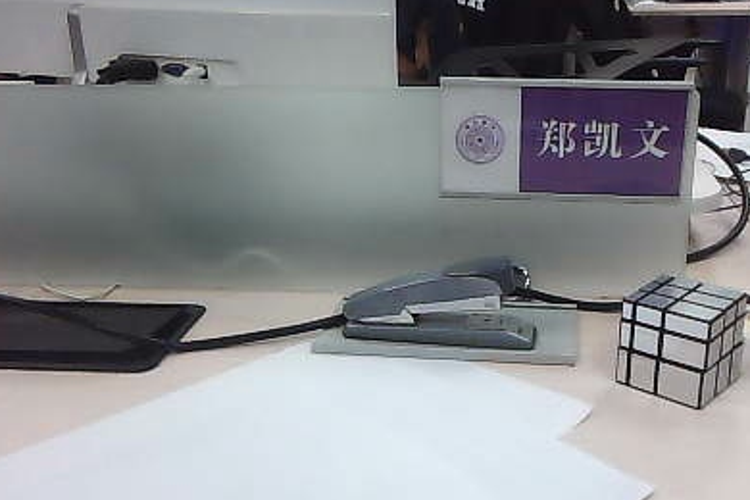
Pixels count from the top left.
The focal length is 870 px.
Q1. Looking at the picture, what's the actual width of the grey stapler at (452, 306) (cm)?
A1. 4.9

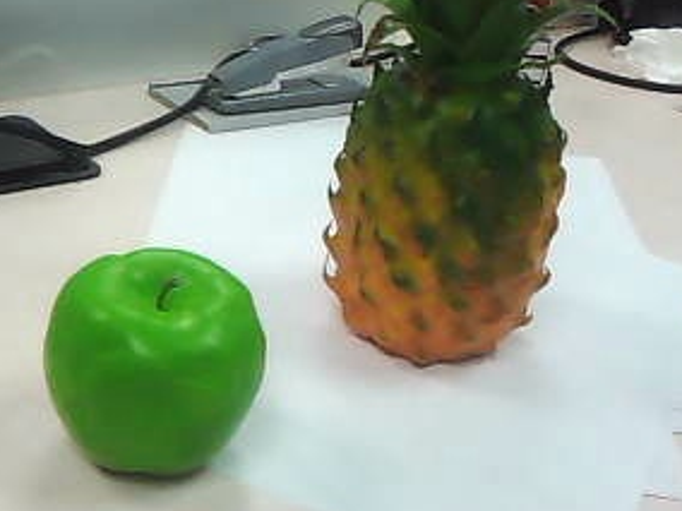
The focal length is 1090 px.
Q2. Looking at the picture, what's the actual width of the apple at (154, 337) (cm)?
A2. 7.7

